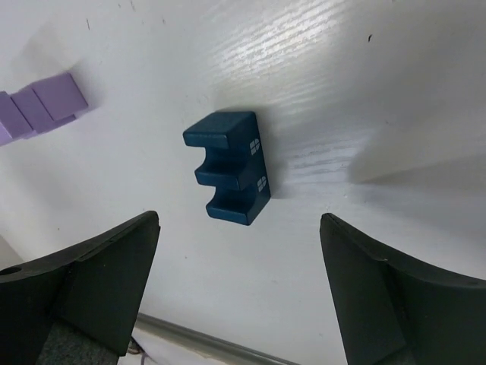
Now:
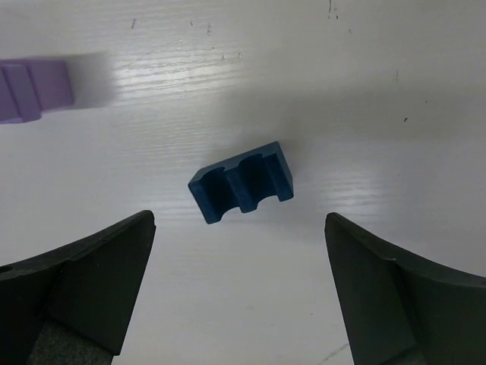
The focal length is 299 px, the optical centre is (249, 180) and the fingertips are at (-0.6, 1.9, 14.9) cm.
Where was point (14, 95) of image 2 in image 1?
[25, 114]
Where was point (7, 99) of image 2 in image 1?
[18, 119]
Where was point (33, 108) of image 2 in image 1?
[46, 120]
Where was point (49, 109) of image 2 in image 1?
[61, 116]
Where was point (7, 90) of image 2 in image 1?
[17, 112]
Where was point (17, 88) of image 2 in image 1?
[25, 108]
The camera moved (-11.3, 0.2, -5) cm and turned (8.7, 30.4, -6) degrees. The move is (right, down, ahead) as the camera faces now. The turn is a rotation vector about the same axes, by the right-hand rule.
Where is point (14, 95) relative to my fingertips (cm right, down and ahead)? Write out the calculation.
In image 1: (25, 114)
Lens distortion: small
Without the rotation = (25, 114) rotated by (-8.7, -30.4, 6) degrees = (-409, 62)
Disparity in x = -409 - 14 = -423 px
Pixels from centre = -409 - 249 = -658 px
Depth = (focal length * move right - pixels from centre * move ahead) / disparity = (299 * (-11.3) - (-658) * (-5)) / (-423) = (-3378.7 - 3290) / (-423) = -6668.7 / (-423) = 15.8 cm
Right of the camera ~ -12.6 cm
Down from the camera ~ -4.5 cm
Offset = (right, down, depth) - fingertips = (-12.6, -4.5, 15.8) - (-0.6, 1.9, 14.9) = (-12.0, -6.4, 0.9) cm
Between the fingers? no
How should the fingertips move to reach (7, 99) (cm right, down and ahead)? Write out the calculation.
In image 1: (18, 119)
Lens distortion: small
Without the rotation = (18, 119) rotated by (-8.7, -30.4, 6) degrees = (-440, 67)
Disparity in x = -440 - 7 = -447 px
Pixels from centre = -440 - 249 = -689 px
Depth = (focal length * move right - pixels from centre * move ahead) / disparity = (299 * (-11.3) - (-689) * (-5)) / (-447) = (-3378.7 - 3445) / (-447) = -6823.7 / (-447) = 15.3 cm
Right of the camera ~ -12.6 cm
Down from the camera ~ -4.2 cm
Offset = (right, down, depth) - fingertips = (-12.6, -4.2, 15.3) - (-0.6, 1.9, 14.9) = (-12.0, -6.1, 0.4) cm
Between the fingers? no
